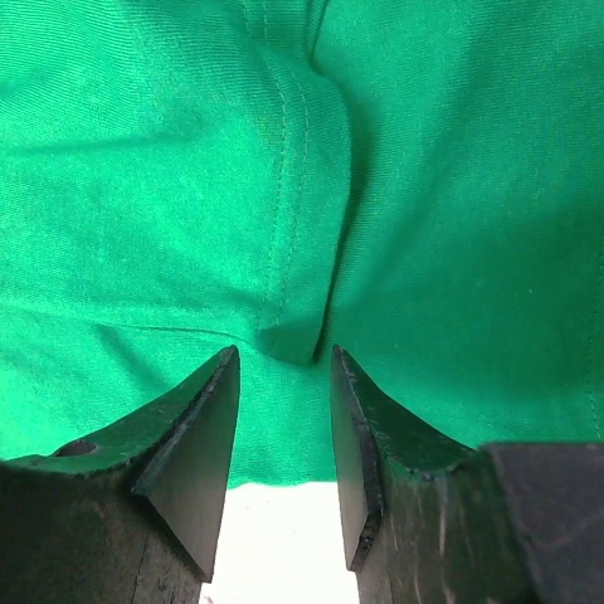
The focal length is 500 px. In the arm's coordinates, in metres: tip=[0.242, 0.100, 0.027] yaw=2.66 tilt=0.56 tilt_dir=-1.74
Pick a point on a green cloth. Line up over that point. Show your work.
Green cloth: pixel (434, 188)
Where the gripper would land: (293, 340)
Error right in the picture ~ 0.041 m
Error up in the picture ~ 0.049 m
Picture right, in the arm's axes = (cos(yaw), sin(yaw)) = (cos(2.66), sin(2.66)) = (-0.886, 0.463)
Picture up, in the arm's axes = (-sin(yaw), cos(yaw)) = (-0.463, -0.886)
Move = error right * picture right + error up * picture up = 0.041 * (-0.886, 0.463) + 0.049 * (-0.463, -0.886) = (-0.059, -0.024) m
Goal = tip + move = (0.242, 0.100) + (-0.059, -0.024) = (0.183, 0.076) m
Distance to move = sqrt((-0.059)**2 + (-0.024)**2) = 0.064 m
Already lined up (within 0.02 m)? 0.064 >= 0.02, so no
